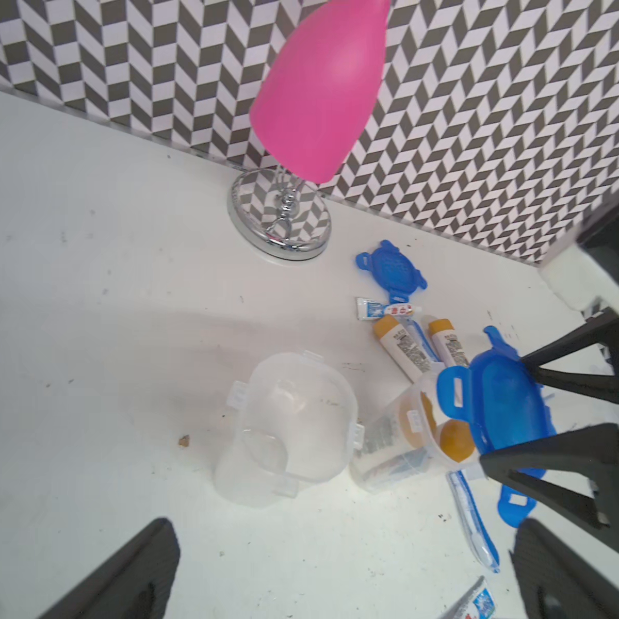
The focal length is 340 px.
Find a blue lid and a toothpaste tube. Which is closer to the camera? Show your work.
Blue lid: at (397, 276), depth ≈ 54.3 cm
Toothpaste tube: at (373, 310), depth ≈ 48.9 cm
Depths: 48.9 < 54.3
Closer: toothpaste tube
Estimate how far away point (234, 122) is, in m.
0.483
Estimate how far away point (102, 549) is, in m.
0.255
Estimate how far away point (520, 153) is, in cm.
58.0
